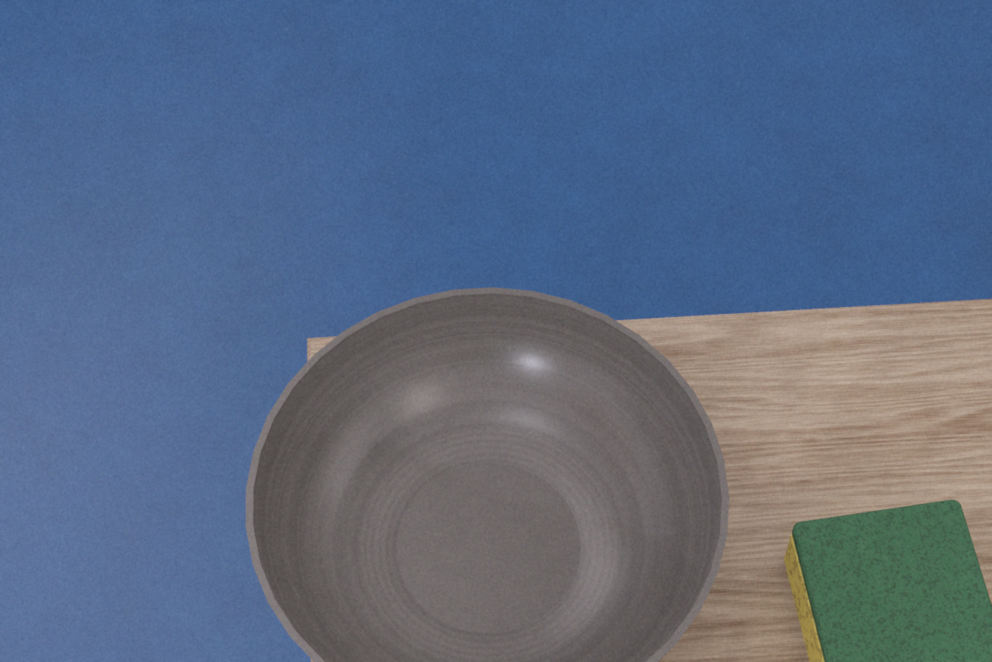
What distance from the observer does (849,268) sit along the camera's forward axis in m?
1.74

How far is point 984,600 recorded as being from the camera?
752mm

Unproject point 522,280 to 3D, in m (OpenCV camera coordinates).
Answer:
(0.025, -0.047, 1.736)

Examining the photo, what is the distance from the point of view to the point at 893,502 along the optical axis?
813 mm

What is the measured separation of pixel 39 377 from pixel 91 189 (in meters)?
0.21

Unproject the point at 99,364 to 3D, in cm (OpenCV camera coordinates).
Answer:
(-35.8, 3.0, 169.5)

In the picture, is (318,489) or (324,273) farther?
(324,273)

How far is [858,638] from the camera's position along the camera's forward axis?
29.30 inches

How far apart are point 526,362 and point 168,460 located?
884 millimetres

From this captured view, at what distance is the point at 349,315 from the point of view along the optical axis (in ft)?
5.64

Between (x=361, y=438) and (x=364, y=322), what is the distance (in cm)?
5.3

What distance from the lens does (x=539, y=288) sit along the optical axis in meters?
1.73

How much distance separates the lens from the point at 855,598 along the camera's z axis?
2.470 feet

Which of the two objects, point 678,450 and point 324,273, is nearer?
point 678,450

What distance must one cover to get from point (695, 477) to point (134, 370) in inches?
39.40

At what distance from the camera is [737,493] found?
2.676 ft

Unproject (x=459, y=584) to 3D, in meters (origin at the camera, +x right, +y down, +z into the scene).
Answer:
(-0.015, 0.106, 0.790)

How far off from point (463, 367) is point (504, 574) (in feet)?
0.31

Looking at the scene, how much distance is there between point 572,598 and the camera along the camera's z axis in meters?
0.79

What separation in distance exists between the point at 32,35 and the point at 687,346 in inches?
47.78
